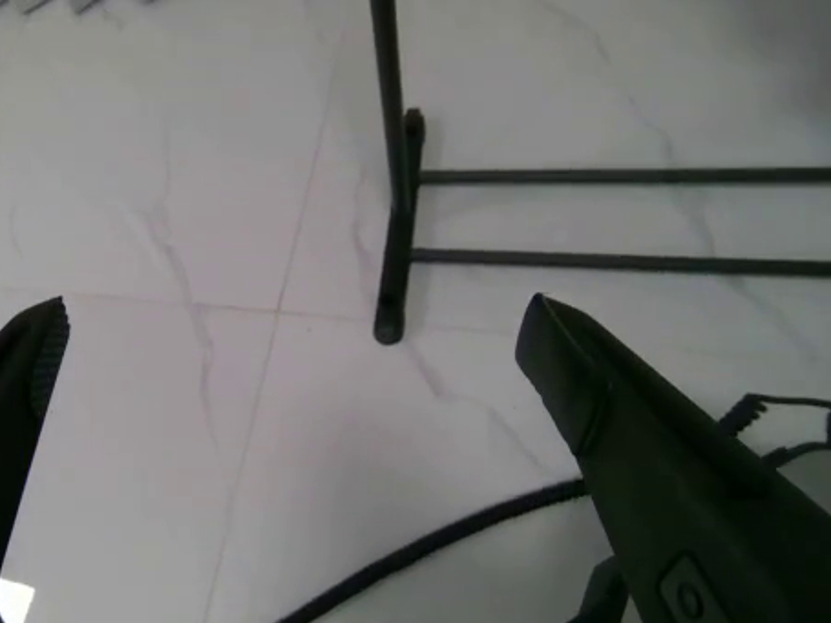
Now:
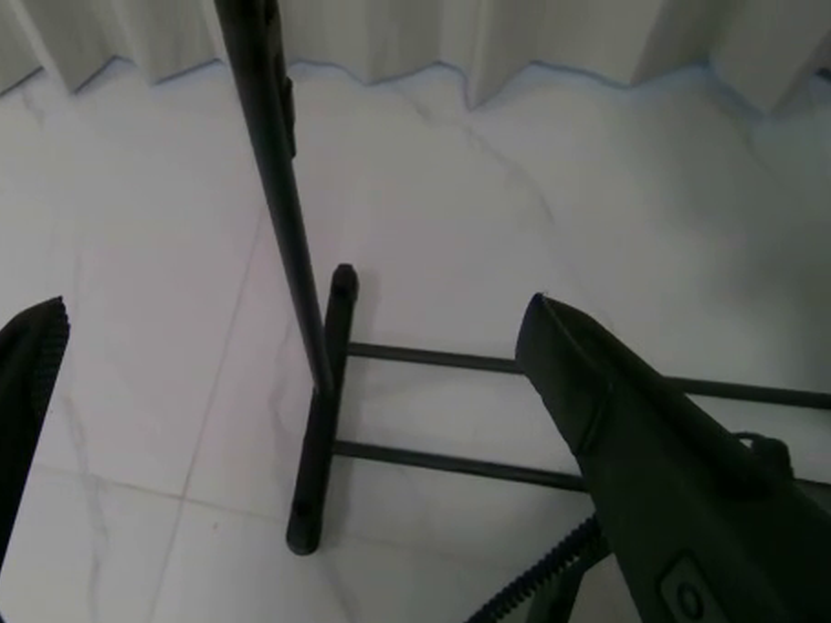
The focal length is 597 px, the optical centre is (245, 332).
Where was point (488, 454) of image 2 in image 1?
[556, 251]
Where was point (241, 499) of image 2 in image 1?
[331, 308]
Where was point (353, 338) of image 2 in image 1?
[424, 169]
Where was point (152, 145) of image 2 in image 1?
[224, 36]
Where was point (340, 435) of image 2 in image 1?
[417, 250]
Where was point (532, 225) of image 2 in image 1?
[588, 63]
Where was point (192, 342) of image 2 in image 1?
[276, 190]
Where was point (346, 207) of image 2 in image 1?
[409, 67]
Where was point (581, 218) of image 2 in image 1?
[636, 51]
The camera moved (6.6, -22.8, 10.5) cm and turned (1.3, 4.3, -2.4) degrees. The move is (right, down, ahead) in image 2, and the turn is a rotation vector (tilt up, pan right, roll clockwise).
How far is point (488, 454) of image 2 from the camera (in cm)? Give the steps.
Same point in image 1: (556, 251)
Lens distortion: small
With the camera's turn undone = (556, 251) rotated by (-1.3, -4.3, 2.4) degrees = (503, 279)
Parallax in y = 279 - 454 = -175 px
Pixels from centre = 279 - 332 = -53 px
Depth = (focal length * move down - pixels from centre * move ahead) / parallax = (597 * (-22.8) - (-53) * 10.5) / (-175) = (-13611.6 - (-556.5)) / (-175) = -13055.1 / (-175) = 74.6 cm
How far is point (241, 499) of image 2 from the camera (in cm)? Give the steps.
Same point in image 1: (331, 308)
Lens distortion: small
With the camera's turn undone = (331, 308) rotated by (-1.3, -4.3, 2.4) degrees = (286, 324)
Parallax in y = 324 - 499 = -175 px
Pixels from centre = 324 - 332 = -8 px
Depth = (focal length * move down - pixels from centre * move ahead) / parallax = (597 * (-22.8) - (-8) * 10.5) / (-175) = (-13611.6 - (-84)) / (-175) = -13527.6 / (-175) = 77.3 cm
